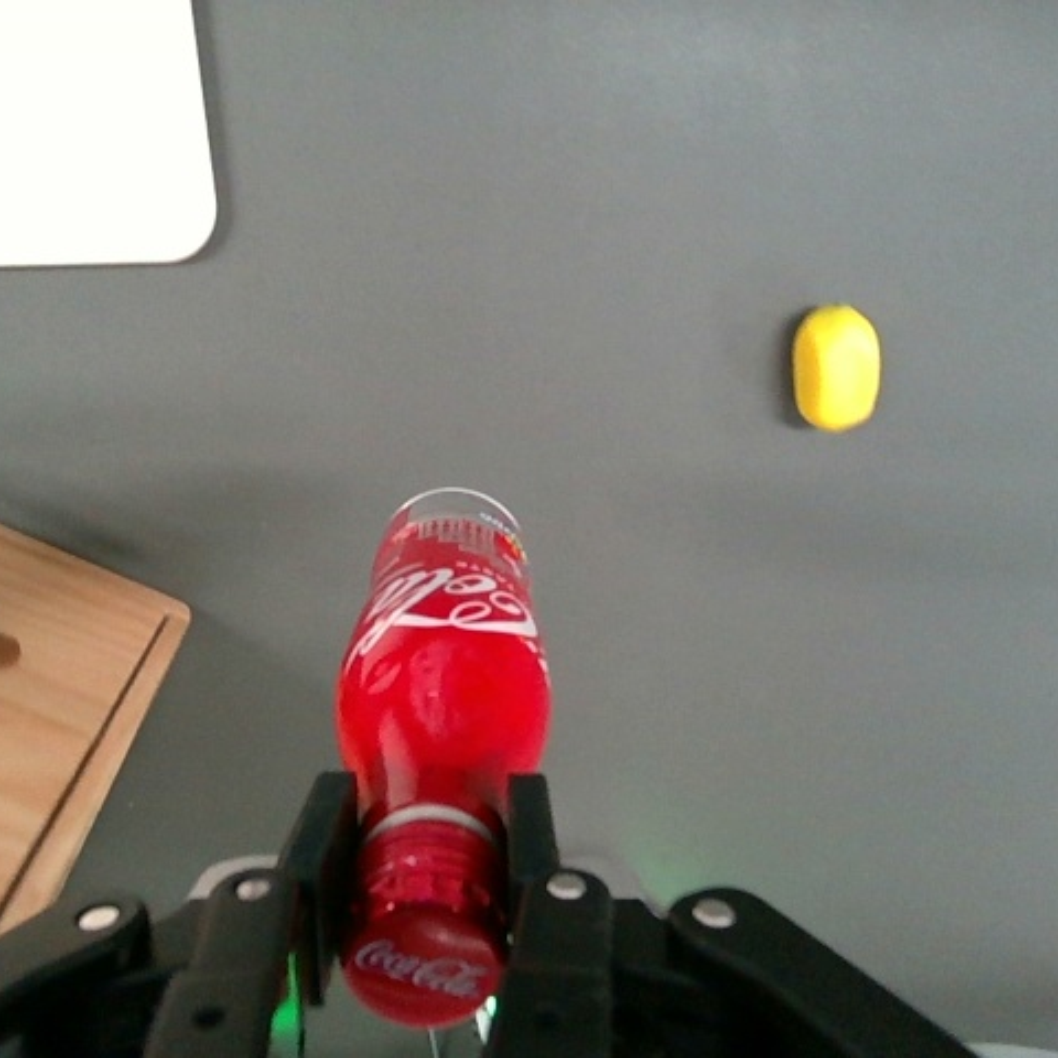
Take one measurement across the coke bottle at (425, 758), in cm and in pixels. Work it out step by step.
Real size: about 4.2 cm
Opposite edges: (342, 758), (541, 758)
Apparent size = 541 - 342 = 199 px
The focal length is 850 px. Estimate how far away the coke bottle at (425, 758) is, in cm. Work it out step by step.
Depth = focal length * real size / apparent size = 850 * 4.2 / 199 = 17.9 cm
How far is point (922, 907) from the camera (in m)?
0.806
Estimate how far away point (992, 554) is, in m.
0.651
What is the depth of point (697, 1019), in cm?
9.6
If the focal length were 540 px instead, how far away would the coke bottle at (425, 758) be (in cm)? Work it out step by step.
Depth = focal length * real size / apparent size = 540 * 4.2 / 199 = 11.4 cm
